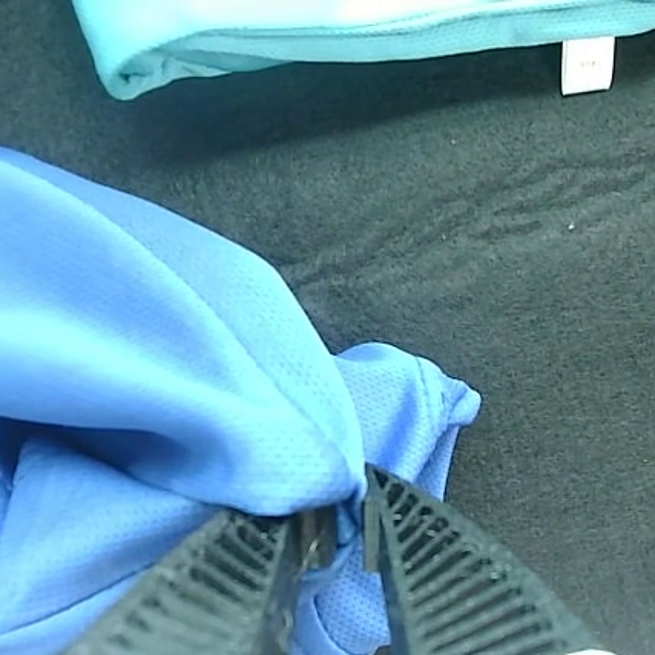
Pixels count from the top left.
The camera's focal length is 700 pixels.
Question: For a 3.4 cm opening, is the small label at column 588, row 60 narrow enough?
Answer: yes

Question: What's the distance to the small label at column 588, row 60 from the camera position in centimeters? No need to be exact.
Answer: 19 cm

